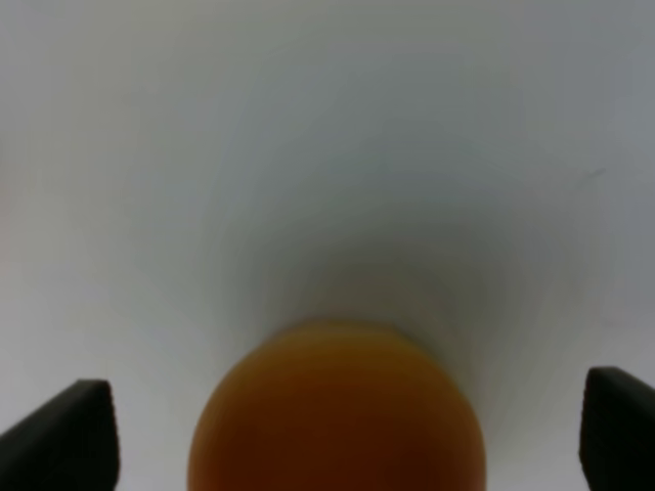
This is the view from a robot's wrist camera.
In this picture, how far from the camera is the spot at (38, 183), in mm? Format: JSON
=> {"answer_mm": 173}
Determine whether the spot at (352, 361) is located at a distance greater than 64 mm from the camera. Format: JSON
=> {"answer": true}
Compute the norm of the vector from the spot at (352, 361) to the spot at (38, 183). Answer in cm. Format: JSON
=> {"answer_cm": 10.1}
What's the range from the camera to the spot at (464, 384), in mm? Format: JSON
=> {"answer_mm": 169}
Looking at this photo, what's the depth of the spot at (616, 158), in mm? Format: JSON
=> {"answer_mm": 153}
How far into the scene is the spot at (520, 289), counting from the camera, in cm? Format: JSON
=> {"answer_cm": 16.2}
